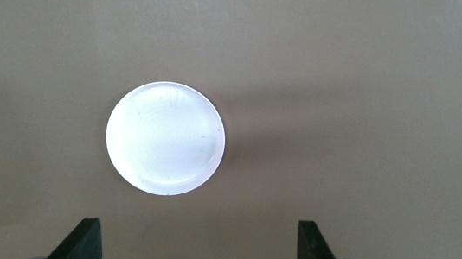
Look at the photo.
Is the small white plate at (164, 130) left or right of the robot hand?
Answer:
left
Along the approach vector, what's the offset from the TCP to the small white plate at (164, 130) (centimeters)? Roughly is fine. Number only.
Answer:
37
